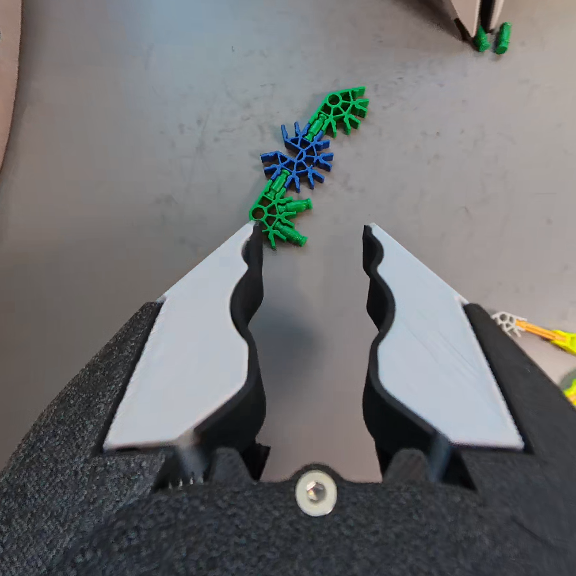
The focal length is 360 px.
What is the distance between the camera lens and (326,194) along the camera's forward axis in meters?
0.185

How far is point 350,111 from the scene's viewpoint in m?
0.185

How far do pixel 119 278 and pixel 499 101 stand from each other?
22.8 cm

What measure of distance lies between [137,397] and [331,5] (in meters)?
0.236

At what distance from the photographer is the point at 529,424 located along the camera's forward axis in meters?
0.064

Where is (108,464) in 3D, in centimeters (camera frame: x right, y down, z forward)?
(-2.9, 2.9, 6.4)

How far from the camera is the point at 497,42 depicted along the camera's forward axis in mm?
188

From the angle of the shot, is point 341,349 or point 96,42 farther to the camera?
point 96,42

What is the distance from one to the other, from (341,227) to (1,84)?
0.612ft

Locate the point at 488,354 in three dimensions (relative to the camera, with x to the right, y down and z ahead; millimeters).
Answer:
(45, 14, 77)

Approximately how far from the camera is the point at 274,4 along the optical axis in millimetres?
202

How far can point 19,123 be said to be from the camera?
0.198 m

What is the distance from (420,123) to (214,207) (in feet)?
0.403

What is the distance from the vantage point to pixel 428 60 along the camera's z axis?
19.2 cm

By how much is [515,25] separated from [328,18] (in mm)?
113

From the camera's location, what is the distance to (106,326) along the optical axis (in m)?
0.182

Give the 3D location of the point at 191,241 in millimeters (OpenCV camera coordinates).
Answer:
(-48, -25, 186)

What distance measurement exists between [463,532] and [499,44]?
0.243m

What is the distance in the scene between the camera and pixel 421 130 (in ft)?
0.615
